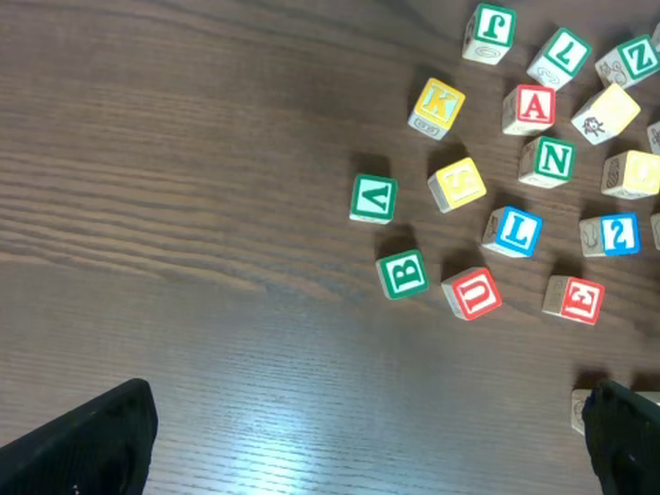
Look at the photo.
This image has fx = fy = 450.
### As a shutter curtain closes across the frame starting from the left, which is hidden last, the red-lettered cube at [470, 289] or the yellow block at [615, 107]?
The yellow block.

### Project the centers of the yellow cube at [455, 183] and the yellow block at [615, 107] onto the image's horizontal axis. Which end of the resulting interval, left or right, comes from the yellow block at [615, 107]?
Right.

### Suppose the lens faces south horizontally: is the yellow cube at [455, 183] more to the west or east of the image centre?
West.

### Calling sorted(objects, key=lambda o: o.y) on pixel coordinates with y pointing down, which is first, the yellow cube at [455, 183] or the red-lettered cube at [470, 289]?
The yellow cube.

### Of two statements, 'the red-lettered cube at [470, 289] is left of the centre' and 'the red-lettered cube at [470, 289] is right of the centre', which is false, the second or the first?
The first.

